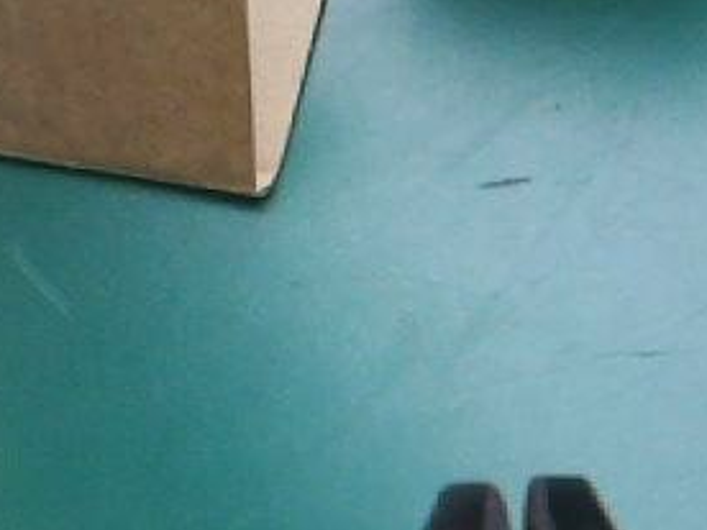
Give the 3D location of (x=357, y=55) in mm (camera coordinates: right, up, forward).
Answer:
(1, 42, 252)

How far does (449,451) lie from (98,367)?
0.217 ft

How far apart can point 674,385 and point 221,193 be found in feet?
0.305

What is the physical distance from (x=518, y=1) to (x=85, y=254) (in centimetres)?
9.7

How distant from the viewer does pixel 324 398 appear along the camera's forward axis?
0.758 feet

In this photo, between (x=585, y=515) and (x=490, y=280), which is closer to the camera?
(x=585, y=515)

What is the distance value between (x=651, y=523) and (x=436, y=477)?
0.126ft

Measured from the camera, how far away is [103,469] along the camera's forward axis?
0.764 ft

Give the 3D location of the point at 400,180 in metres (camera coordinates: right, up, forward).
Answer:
(0.009, 0.016, 0.242)

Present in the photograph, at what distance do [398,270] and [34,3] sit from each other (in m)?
0.083

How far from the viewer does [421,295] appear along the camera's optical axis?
235 millimetres

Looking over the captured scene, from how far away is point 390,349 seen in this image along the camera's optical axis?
23.2cm

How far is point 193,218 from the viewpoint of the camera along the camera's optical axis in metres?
0.246

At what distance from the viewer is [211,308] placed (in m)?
0.240

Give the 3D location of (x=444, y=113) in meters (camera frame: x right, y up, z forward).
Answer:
(0.018, 0.029, 0.245)

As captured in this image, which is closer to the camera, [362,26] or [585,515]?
[585,515]

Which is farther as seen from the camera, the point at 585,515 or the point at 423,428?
the point at 423,428

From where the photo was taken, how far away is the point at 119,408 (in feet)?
0.774

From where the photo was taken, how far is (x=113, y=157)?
0.250 metres

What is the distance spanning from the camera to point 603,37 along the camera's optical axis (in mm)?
246

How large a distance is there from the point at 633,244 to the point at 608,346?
20 mm
